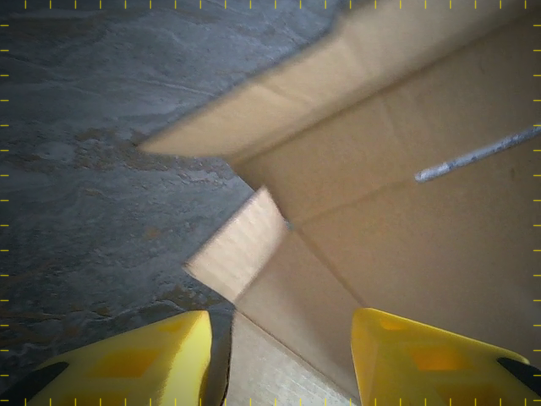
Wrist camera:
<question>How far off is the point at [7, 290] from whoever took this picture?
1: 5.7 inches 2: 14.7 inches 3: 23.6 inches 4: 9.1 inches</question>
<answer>1</answer>
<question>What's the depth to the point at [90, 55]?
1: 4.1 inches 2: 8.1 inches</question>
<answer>2</answer>
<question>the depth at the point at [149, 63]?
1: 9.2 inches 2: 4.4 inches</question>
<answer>1</answer>
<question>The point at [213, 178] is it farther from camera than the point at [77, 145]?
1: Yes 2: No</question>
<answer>1</answer>
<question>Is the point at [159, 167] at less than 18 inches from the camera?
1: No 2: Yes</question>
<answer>2</answer>
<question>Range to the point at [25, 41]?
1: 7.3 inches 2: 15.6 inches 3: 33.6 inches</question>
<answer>1</answer>
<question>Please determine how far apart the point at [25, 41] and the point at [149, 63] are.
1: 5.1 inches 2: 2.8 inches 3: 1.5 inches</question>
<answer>2</answer>
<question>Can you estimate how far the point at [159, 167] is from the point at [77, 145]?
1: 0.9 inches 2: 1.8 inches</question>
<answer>2</answer>
